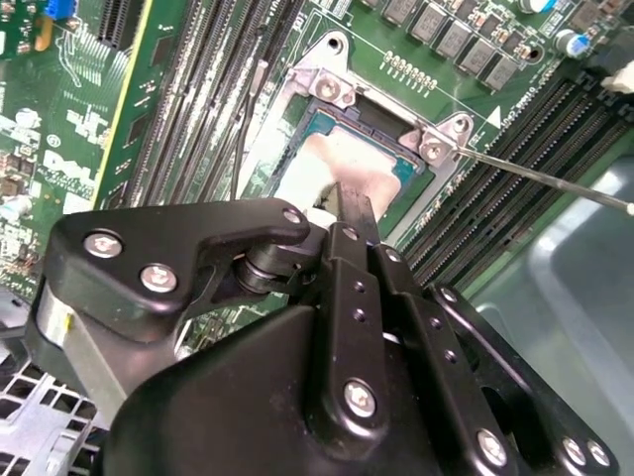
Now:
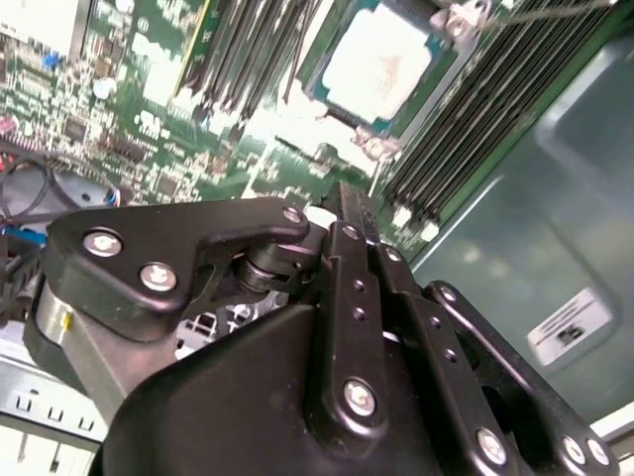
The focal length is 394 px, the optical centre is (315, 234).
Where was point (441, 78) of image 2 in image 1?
[415, 200]
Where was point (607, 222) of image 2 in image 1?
[617, 438]
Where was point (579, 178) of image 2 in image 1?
[580, 347]
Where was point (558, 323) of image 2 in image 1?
out of view
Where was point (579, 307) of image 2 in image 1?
out of view
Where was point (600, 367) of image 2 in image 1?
out of view
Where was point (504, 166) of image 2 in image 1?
[494, 289]
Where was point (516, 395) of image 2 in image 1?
on the gripper
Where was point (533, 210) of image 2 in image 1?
hidden
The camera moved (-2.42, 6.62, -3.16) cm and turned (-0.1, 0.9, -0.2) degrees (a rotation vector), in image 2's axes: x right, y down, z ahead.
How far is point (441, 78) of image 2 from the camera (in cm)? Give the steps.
Match in image 1: (415, 200)
Lens distortion: small
With the camera's turn undone = (415, 200) rotated by (0.1, -0.9, 0.2) degrees = (409, 200)
Parallax in y = 200 - 78 = 122 px
Pixels from centre = 200 - 234 = -34 px
Depth = (focal length × move down - pixels from centre × move ahead) / parallax = (394 × 6.62 - (-34) × (-3.16)) / 122 = (2608.28 - 107.44) / 122 = 2500.84 / 122 = 20.5 cm
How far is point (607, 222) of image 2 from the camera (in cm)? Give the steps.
Match in image 1: (617, 438)
Lens distortion: small
With the camera's turn undone = (617, 438) rotated by (0.1, -0.9, 0.2) degrees = (606, 436)
Parallax in y = 436 - 222 = 214 px
Pixels from centre = 436 - 234 = 202 px
Depth = (focal length × move down - pixels from centre × move ahead) / parallax = (394 × 6.62 - 202 × (-3.16)) / 214 = (2608.28 - (-638.32)) / 214 = 3246.6 / 214 = 15.2 cm
